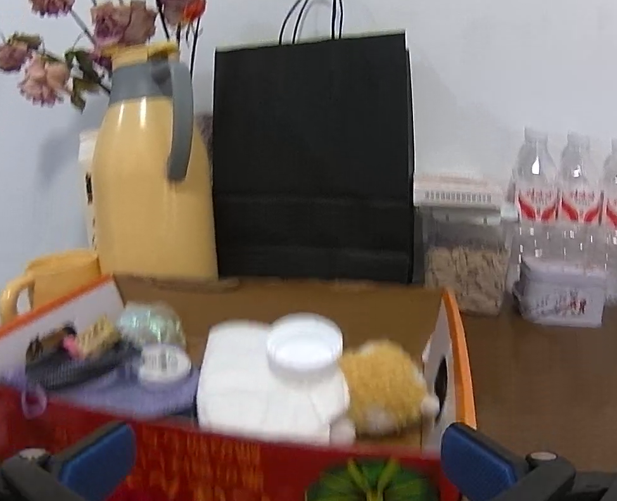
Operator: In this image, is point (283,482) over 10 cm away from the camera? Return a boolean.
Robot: true
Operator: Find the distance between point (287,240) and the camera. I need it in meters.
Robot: 0.594 m
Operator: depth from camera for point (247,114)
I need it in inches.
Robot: 23.0 in
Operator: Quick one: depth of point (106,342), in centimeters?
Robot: 30.2 cm
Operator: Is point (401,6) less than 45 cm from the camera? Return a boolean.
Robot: false
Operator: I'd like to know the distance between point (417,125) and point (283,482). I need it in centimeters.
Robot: 54.8 cm
